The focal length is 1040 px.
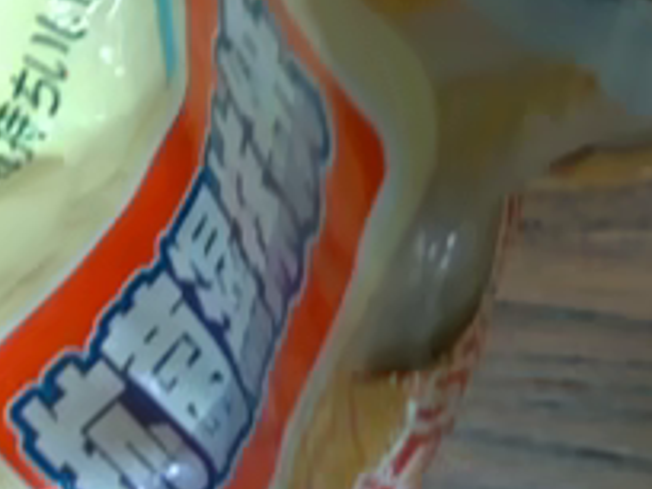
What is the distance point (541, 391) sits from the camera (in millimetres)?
157

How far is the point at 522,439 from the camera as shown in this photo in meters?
0.16

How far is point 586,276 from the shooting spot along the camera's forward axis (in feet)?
0.49

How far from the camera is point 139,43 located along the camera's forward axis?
5.13 inches

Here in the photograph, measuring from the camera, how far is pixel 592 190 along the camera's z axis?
0.481 feet

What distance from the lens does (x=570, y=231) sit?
5.87 inches
